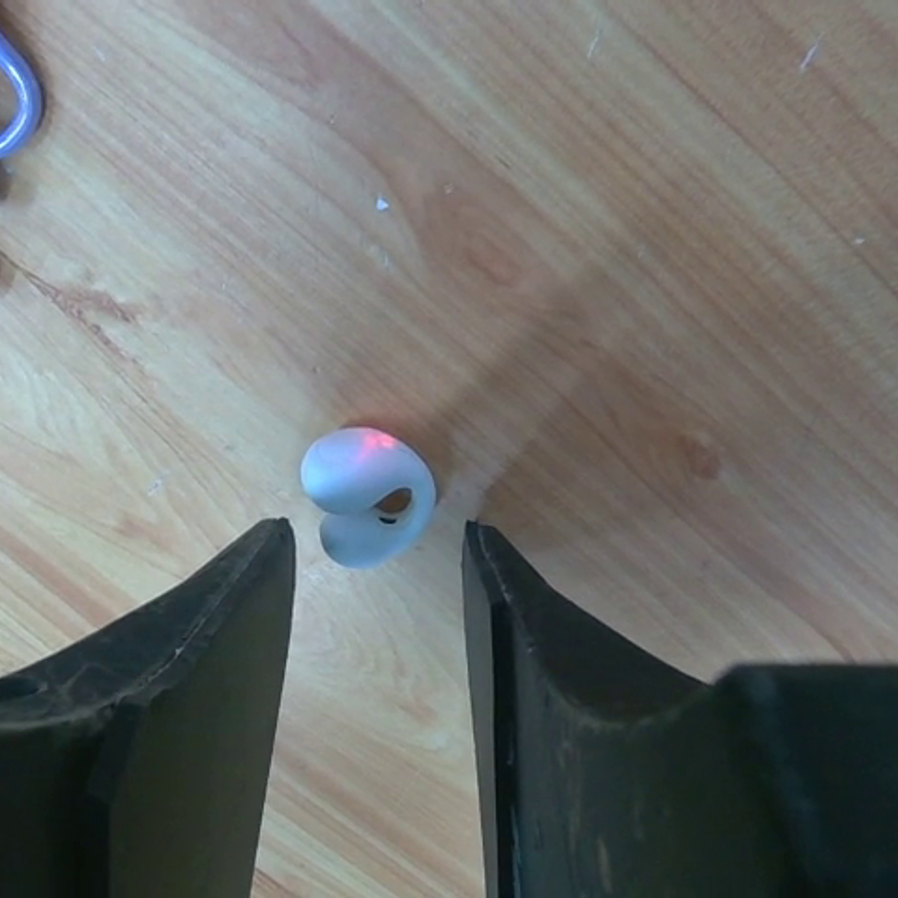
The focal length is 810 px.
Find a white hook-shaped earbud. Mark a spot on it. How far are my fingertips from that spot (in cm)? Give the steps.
Where the fingertips would meet: pixel (373, 541), depth: about 14.9 cm
White hook-shaped earbud: pixel (365, 476), depth: about 14.3 cm
Forward = object depth - fingertip depth = 14.3 - 14.9 = -0.6 cm
Right of the fingertips: about -0.1 cm
Down from the fingertips: about -1.2 cm
Distance = sqrt(forward^2 + right^2 + down^2) = sqrt((-0.6)^2 + (-0.1)^2 + (-1.2)^2) = 1.3 cm
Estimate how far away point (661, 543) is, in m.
0.140
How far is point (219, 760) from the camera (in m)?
0.094
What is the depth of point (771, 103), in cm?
10.1
